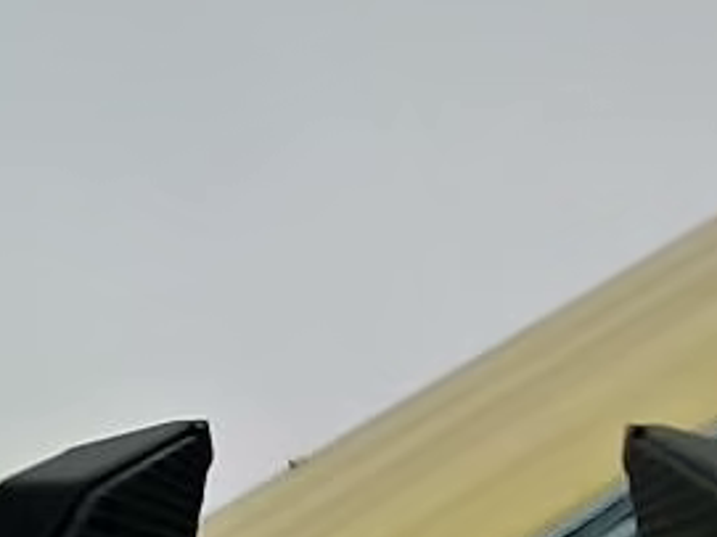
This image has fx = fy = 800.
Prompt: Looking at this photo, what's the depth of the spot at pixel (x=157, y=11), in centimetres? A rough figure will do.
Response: 74

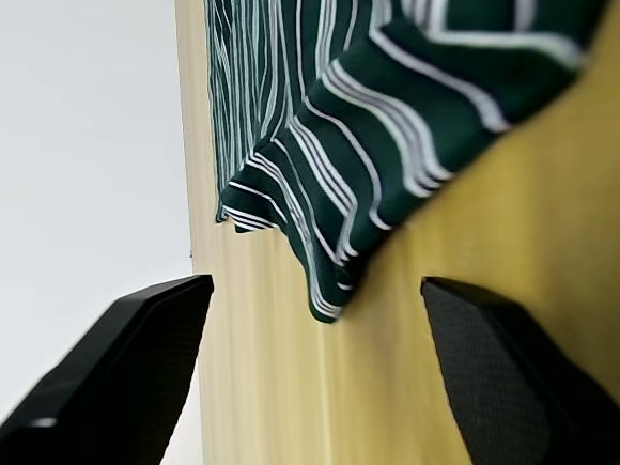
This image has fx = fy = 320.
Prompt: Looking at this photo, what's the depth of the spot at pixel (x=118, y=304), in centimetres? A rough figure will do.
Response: 7

